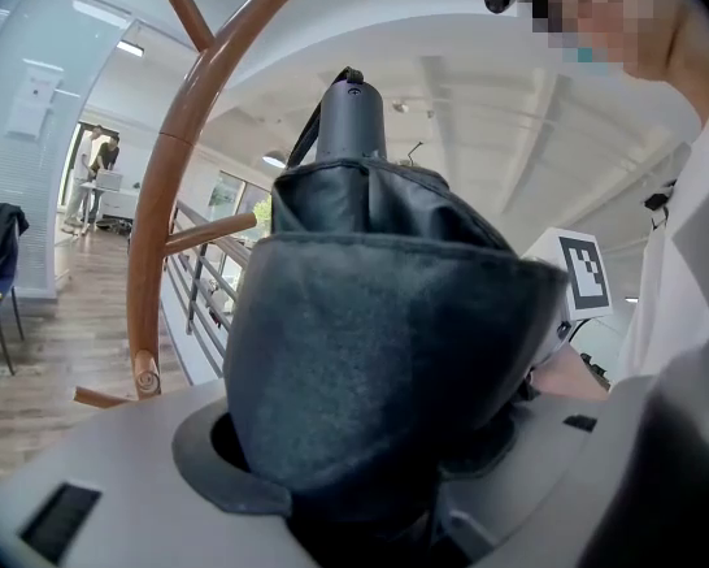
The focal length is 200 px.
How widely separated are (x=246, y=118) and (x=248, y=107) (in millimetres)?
359

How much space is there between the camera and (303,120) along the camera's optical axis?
324.3 centimetres

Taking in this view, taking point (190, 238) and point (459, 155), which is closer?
point (190, 238)

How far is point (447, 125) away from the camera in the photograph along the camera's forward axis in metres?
2.611

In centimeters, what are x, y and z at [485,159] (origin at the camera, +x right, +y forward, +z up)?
(261.5, 309.2, 242.3)

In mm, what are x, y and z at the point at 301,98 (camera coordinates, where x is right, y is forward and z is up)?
(-901, 2578, 3277)

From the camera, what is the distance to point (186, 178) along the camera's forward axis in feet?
10.047

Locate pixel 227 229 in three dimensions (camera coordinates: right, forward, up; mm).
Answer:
(-123, 167, 52)

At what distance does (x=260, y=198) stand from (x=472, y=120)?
540.5 centimetres

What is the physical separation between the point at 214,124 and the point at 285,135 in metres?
1.652

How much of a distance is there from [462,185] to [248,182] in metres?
5.628

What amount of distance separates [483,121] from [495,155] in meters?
0.912

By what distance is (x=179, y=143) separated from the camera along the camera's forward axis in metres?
0.098

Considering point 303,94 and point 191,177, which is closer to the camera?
point 303,94

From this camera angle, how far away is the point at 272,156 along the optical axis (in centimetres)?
336.6

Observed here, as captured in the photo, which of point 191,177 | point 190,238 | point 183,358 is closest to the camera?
point 190,238

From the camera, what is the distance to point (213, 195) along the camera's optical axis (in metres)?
3.932

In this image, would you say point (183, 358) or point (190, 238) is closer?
point (190, 238)

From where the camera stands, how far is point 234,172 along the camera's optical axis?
154.97 inches

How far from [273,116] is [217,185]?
6.965 feet

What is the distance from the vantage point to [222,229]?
163 mm

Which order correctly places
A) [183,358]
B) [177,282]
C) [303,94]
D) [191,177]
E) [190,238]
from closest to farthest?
[190,238] < [183,358] < [177,282] < [303,94] < [191,177]

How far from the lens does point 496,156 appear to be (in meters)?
2.871
